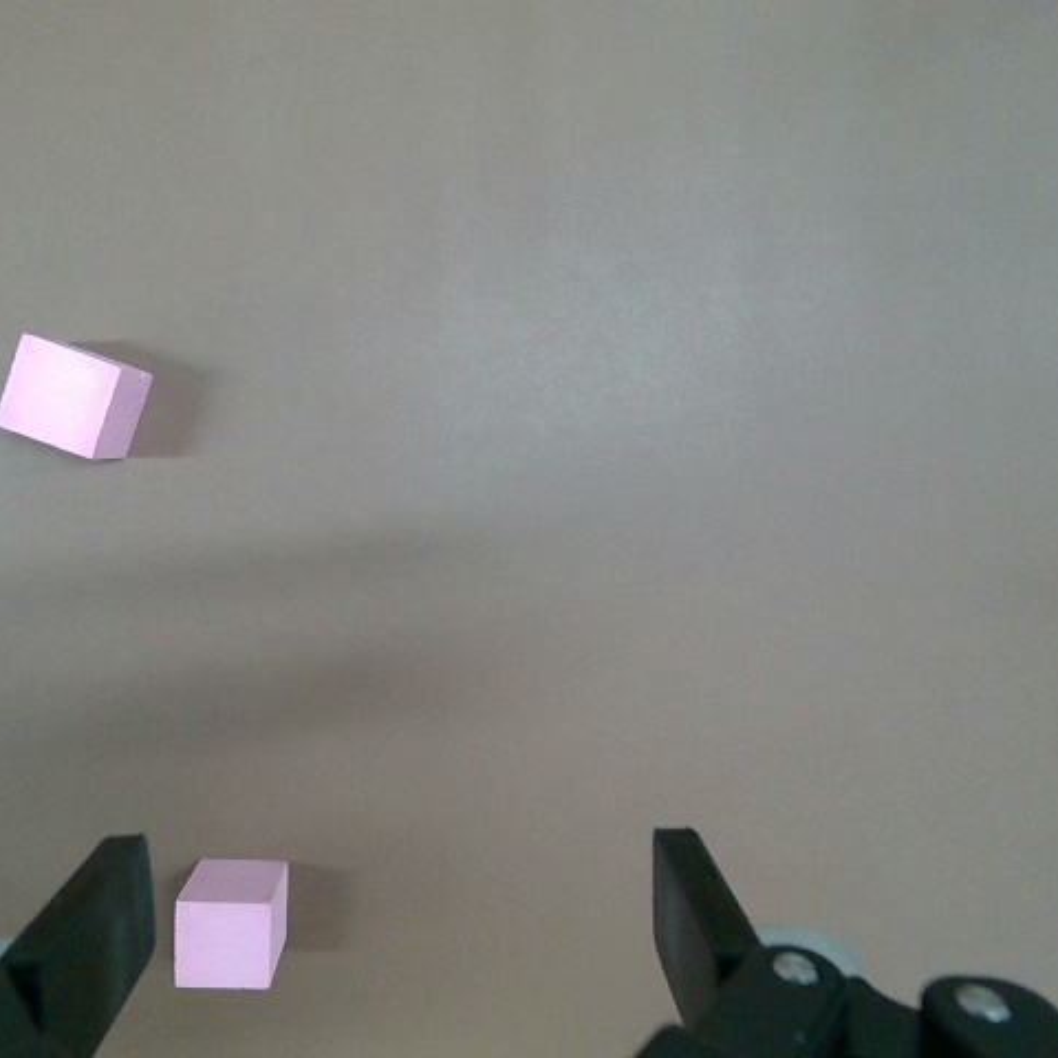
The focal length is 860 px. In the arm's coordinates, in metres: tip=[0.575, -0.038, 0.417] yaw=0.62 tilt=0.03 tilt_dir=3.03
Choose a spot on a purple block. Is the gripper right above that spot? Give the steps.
Purple block: at (228, 924)
Where the gripper would land: (452, 559)
Offset right in the picture ≈ -0.145 m
Offset up in the picture ≈ -0.228 m
Picture right, in the arm's axes = (cos(yaw), sin(yaw)) = (cos(0.62), sin(0.62)) = (0.814, 0.581)
Picture up, in the arm's axes = (-sin(yaw), cos(yaw)) = (-0.581, 0.814)
Move = offset right · picture right + offset up · picture up = -0.145 · (0.814, 0.581) + (-0.228) · (-0.581, 0.814) = (0.014, -0.270) m
New position = tip + move = (0.575, -0.038) + (0.014, -0.270) = (0.589, -0.308) m
Distance to move = √(0.014² + (-0.270)²) = 0.270 m
Lined up (within 0.02 m)? 0.270 ≥ 0.02, so no
